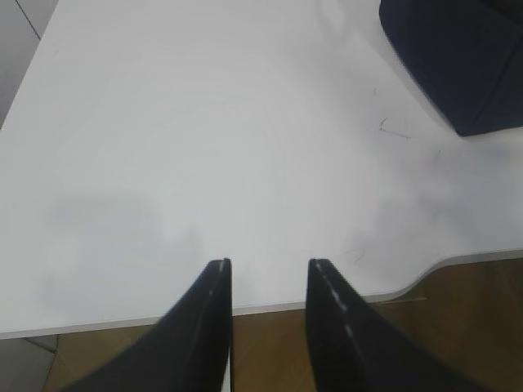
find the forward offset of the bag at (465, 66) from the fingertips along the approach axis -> Roughly 234 millimeters ahead of the tips.
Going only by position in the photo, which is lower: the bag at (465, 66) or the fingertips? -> The fingertips are lower in the photo.
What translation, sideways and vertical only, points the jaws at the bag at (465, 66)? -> Approximately 156 millimeters to the right and 47 millimeters up.
